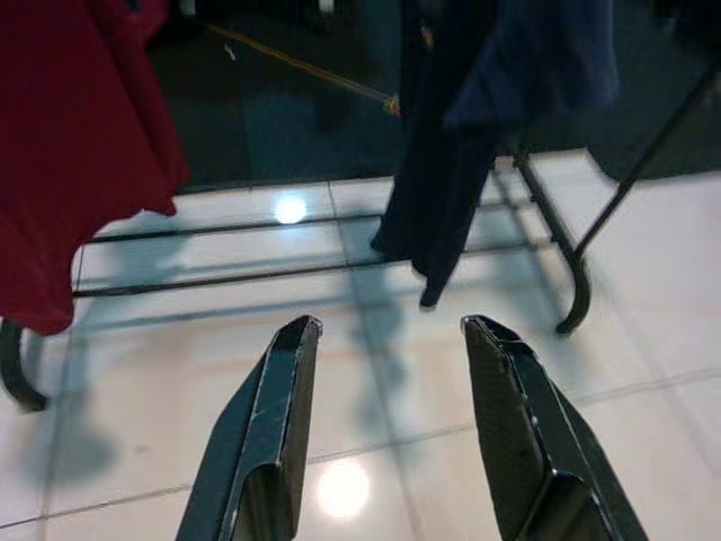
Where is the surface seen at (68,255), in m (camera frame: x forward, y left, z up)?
(0.577, 0.382, 0.013)

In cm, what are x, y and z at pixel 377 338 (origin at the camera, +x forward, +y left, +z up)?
(87.9, -2.2, -14.0)

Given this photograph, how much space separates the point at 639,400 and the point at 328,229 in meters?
0.71

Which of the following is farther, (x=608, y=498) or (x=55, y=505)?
(x=55, y=505)

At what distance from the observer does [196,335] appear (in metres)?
0.85

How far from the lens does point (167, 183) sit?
2.078ft

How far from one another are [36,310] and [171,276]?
351 mm

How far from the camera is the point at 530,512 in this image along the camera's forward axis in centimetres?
7.1

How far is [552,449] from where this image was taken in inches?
2.72

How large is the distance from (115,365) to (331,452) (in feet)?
1.37

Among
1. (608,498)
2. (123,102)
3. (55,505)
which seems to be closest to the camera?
(608,498)

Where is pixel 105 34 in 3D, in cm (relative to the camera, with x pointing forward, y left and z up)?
(44.7, 25.8, 22.8)

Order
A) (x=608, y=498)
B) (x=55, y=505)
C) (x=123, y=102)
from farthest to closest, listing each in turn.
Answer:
(x=55, y=505) → (x=123, y=102) → (x=608, y=498)

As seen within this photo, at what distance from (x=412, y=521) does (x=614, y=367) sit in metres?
0.50

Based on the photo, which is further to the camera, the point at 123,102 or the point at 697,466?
the point at 697,466

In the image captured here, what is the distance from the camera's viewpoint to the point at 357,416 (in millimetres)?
798

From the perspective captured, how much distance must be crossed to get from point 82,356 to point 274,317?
34.6 cm

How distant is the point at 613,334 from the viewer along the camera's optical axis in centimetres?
94.2

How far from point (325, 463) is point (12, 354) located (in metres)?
0.52

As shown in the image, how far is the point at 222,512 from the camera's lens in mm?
60

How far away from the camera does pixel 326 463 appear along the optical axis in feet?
2.47

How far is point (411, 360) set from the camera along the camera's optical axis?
0.86 meters

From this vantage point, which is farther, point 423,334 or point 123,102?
point 423,334
